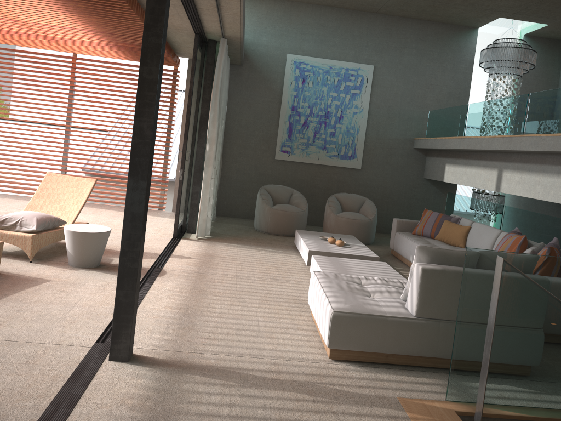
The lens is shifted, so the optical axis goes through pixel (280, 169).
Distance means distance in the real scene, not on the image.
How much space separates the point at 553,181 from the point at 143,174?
16.1ft

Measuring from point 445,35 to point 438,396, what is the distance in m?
8.04

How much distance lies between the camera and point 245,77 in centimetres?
935

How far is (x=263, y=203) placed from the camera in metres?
8.20

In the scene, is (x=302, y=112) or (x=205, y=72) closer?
(x=205, y=72)

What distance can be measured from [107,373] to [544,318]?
2717 mm

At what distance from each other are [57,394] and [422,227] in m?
5.64

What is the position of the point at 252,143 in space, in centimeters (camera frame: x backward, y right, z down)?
(-943, -54, -52)

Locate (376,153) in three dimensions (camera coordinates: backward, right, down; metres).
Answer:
(-9.64, 1.90, -0.33)

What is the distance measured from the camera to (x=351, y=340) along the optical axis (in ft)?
11.1

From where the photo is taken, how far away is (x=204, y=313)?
407cm

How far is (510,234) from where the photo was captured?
5.27 meters

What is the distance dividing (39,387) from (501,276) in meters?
2.67

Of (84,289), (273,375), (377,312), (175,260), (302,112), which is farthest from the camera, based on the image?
(302,112)

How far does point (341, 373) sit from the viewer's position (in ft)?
10.7

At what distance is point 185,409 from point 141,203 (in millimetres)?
1208

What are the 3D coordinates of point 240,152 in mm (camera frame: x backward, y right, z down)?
(-9423, -784, -334)

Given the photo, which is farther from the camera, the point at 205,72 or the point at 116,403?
the point at 205,72

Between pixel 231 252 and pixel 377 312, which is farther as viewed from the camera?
pixel 231 252

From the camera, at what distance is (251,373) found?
310cm

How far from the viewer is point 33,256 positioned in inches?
197

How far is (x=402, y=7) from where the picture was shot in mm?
8971

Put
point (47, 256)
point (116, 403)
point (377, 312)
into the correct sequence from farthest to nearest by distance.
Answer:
point (47, 256)
point (377, 312)
point (116, 403)
